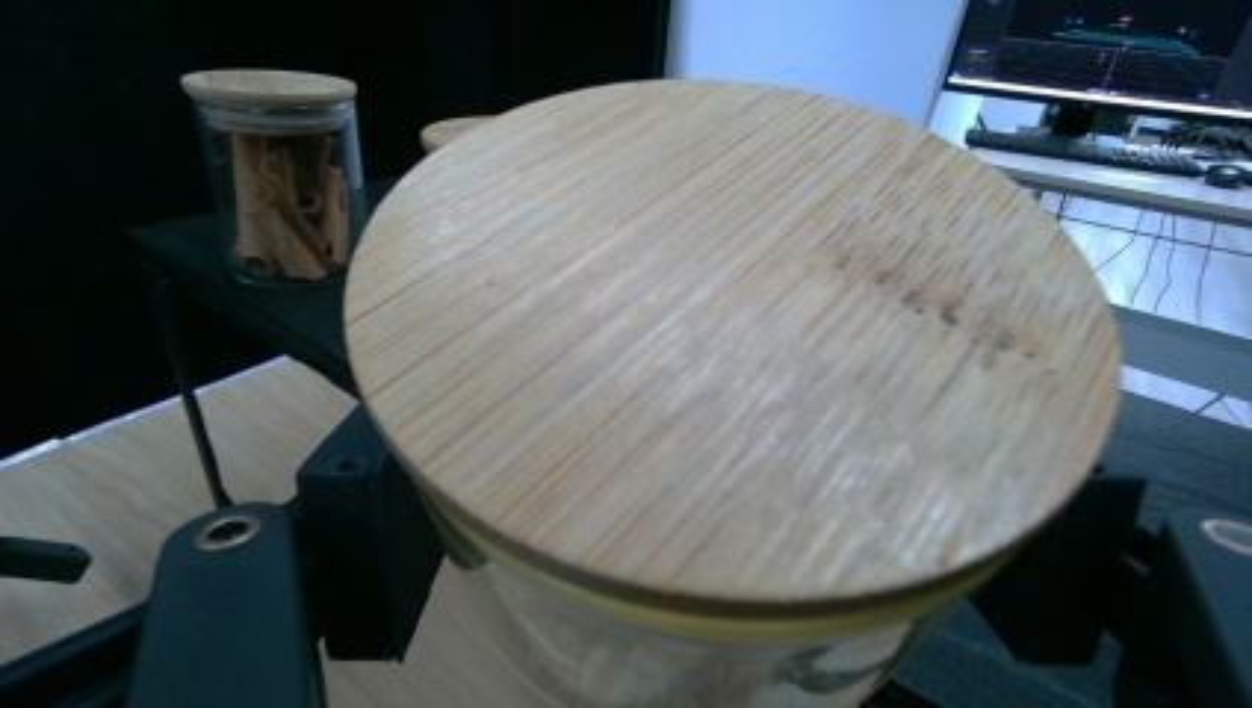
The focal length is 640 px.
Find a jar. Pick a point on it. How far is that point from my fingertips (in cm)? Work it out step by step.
Where the fingertips would meet: pixel (674, 402), depth ≈ 11.2 cm
Jar: pixel (730, 340), depth ≈ 4.5 cm
Ahead = object depth - fingertip depth = 4.5 - 11.2 = -6.7 cm
Right of the fingertips ≈ -0.1 cm
Down from the fingertips ≈ -0.9 cm
Straight-line distance = √(ahead² + right² + down²) = √((-6.7)² + (-0.1)² + (-0.9)²) = 6.8 cm
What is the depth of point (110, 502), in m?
0.455
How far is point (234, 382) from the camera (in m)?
0.595
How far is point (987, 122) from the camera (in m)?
1.657
